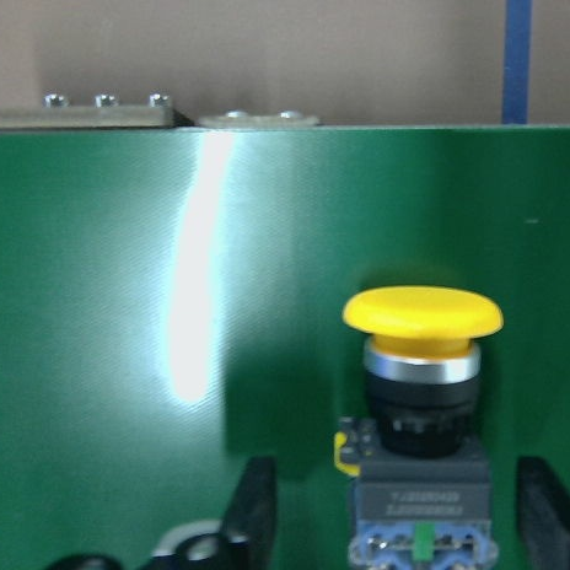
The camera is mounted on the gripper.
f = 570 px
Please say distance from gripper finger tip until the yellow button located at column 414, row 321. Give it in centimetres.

About 5.0cm from the yellow button located at column 414, row 321.

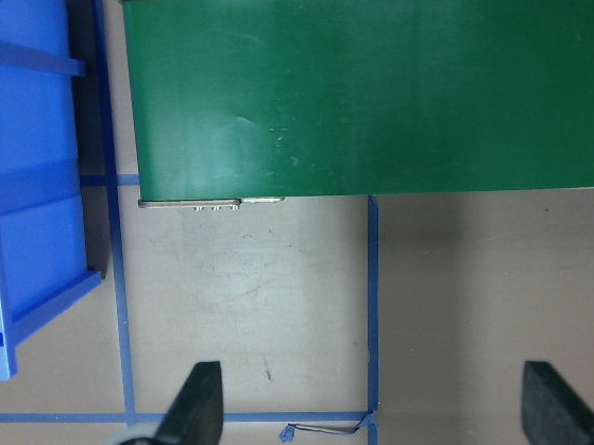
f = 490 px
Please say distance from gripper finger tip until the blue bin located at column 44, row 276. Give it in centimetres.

About 33.6cm from the blue bin located at column 44, row 276.

